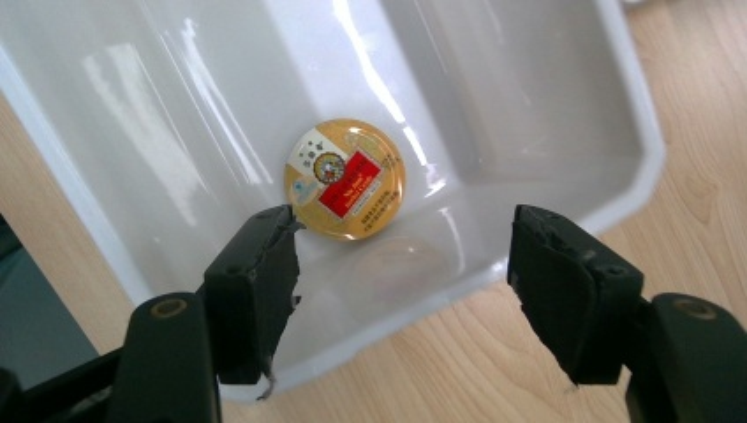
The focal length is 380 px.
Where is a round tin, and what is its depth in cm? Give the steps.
Pixel: (344, 166)
Opposite edges: (345, 118), (345, 238)
Size in the image = 238 - 118 = 120 px
Actual size ≈ 7.1 cm
Distance = focal length · actual size / size in the image = 380 · 7.1 / 120 = 22.5 cm
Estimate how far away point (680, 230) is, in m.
0.27
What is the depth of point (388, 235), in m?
0.24
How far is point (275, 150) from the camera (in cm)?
23.7
